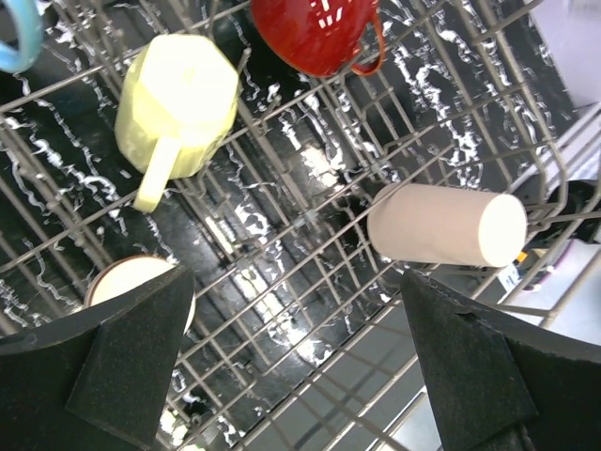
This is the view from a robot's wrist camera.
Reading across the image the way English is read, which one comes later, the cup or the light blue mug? The cup.
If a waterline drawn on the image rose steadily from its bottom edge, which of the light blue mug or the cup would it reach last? The light blue mug.
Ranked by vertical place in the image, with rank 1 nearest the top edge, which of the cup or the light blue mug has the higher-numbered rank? The cup.
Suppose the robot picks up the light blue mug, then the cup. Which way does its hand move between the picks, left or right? Right.
